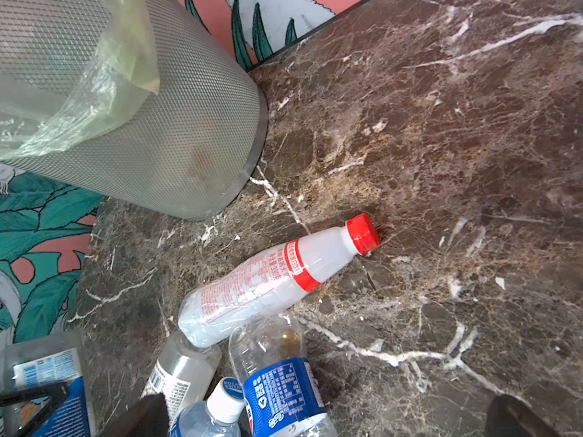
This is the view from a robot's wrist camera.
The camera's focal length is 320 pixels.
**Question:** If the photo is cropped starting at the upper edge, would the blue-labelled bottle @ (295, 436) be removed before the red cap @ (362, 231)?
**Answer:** No.

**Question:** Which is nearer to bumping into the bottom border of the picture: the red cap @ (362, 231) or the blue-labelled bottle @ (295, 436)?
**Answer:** The blue-labelled bottle.

